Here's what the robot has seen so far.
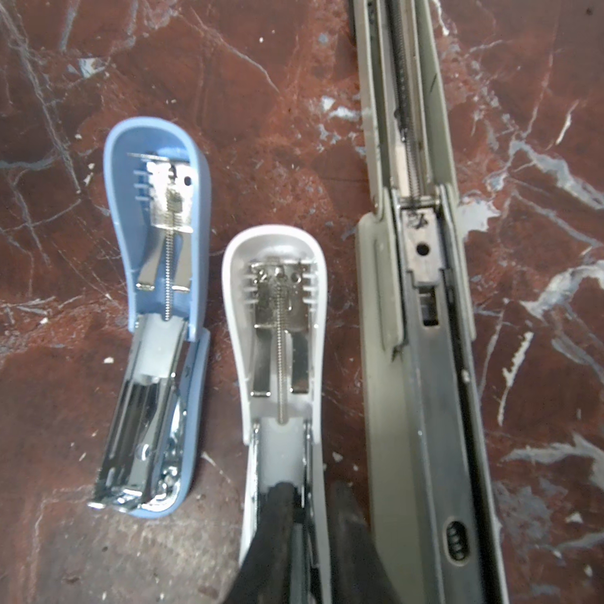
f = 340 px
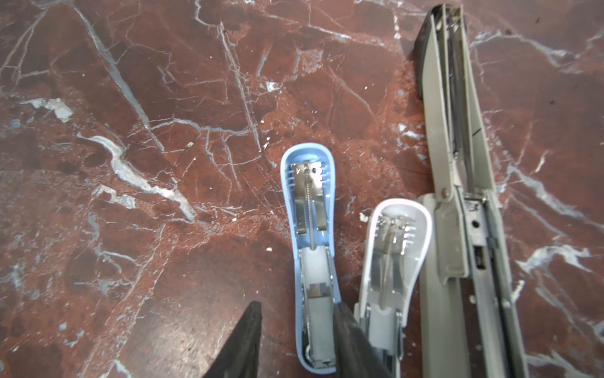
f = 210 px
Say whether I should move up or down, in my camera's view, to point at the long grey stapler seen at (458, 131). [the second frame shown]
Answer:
up
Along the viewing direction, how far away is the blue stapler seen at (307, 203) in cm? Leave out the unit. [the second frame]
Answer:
11.8
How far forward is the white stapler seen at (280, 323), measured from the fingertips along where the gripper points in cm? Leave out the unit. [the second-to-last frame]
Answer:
2.6
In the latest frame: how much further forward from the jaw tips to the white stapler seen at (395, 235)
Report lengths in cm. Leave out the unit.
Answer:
2.5
